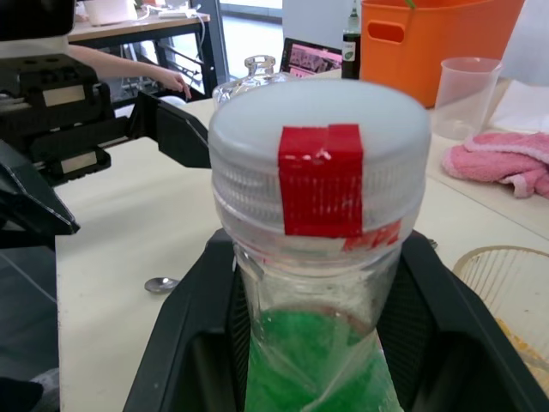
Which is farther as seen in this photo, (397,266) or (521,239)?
(521,239)

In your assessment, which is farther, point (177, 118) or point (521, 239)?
point (521, 239)

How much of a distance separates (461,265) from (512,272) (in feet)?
0.113

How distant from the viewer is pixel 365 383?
0.270 ft

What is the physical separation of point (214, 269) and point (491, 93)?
1.615 feet

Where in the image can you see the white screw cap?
[319, 152]

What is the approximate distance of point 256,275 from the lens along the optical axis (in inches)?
2.52

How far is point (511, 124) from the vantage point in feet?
1.579

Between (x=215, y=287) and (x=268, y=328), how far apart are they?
0.016 m

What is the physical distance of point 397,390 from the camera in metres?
0.068

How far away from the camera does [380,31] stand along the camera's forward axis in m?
0.524

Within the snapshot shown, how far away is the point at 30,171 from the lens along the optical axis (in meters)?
0.108

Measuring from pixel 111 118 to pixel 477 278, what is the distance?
0.211 meters

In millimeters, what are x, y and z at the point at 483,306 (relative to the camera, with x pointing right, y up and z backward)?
(38, -19, -60)

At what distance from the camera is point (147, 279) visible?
0.943 feet

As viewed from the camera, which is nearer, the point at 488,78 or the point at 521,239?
the point at 521,239

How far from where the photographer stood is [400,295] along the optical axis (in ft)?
0.219

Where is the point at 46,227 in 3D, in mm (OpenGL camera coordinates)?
(-72, -7, -104)
